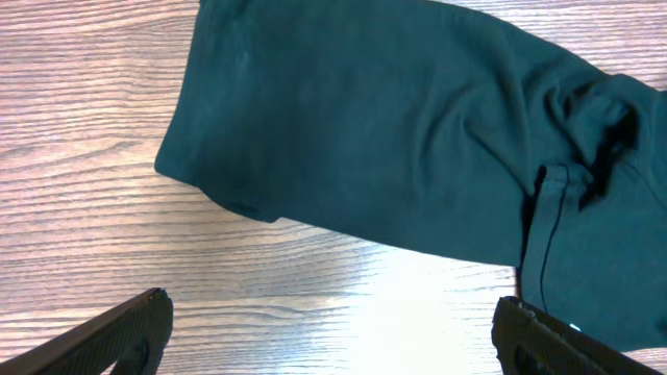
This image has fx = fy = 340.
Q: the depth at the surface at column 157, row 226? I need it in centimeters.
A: 24.9
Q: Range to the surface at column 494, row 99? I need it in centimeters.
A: 24.9
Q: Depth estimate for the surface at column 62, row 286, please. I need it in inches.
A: 9.8
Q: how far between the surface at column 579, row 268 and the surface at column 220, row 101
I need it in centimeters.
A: 29.9
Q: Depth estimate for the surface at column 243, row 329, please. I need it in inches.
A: 10.1
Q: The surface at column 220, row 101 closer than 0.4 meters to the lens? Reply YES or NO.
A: YES
